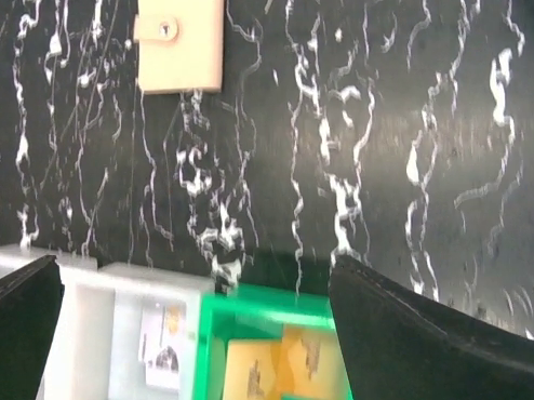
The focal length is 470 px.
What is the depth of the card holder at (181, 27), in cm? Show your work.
Physical size: about 7.7 cm
Edges: (135, 27), (224, 27)
Size in pixels = 224 - 135 = 89 px
Depth = focal length * physical size / size in pixels = 470 * 7.7 / 89 = 40.7 cm
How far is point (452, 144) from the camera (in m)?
0.359
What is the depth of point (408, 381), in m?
0.093
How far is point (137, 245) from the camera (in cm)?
44.9
